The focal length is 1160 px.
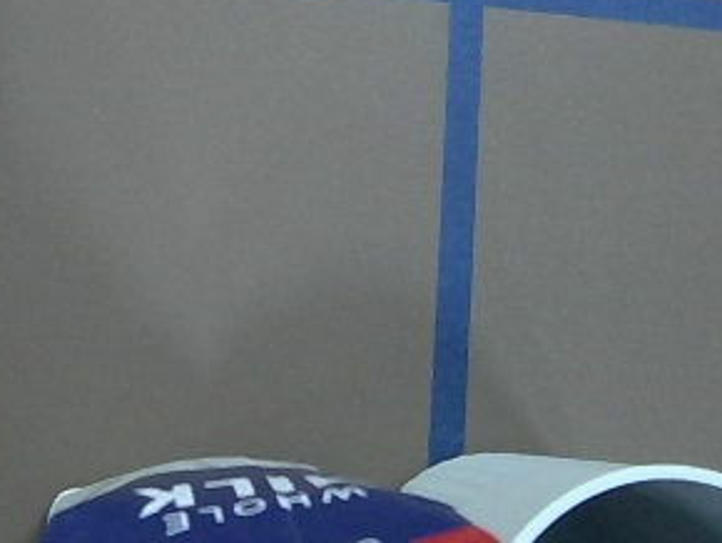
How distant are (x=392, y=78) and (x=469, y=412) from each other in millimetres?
96

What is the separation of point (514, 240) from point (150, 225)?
4.04 inches

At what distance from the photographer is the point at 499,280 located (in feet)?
1.093

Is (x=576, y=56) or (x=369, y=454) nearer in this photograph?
(x=369, y=454)

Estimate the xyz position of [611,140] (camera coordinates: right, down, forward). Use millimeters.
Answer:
(71, -38, 345)

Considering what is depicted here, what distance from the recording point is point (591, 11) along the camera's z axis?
13.66 inches

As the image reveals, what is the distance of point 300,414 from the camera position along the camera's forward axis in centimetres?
31.6

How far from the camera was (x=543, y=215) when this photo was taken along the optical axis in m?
0.338

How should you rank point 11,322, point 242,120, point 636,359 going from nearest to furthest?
point 11,322, point 242,120, point 636,359

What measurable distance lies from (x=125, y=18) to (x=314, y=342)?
0.339 ft

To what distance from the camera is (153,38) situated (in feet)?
1.030

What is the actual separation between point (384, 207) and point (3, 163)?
106 mm

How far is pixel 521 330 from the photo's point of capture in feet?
1.094

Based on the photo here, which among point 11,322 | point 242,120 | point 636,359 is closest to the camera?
point 11,322

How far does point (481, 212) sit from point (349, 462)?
79mm

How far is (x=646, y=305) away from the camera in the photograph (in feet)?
1.127

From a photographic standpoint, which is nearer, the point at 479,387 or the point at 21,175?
the point at 21,175

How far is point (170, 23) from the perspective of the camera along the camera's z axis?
0.315 meters

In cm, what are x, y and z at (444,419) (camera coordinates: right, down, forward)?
(2.2, 4.1, 32.5)

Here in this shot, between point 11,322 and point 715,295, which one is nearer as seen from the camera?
point 11,322

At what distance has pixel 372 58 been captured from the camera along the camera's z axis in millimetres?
329

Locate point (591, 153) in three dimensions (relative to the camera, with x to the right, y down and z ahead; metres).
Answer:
(0.065, -0.034, 0.343)

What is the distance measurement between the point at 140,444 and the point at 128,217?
6.1 cm
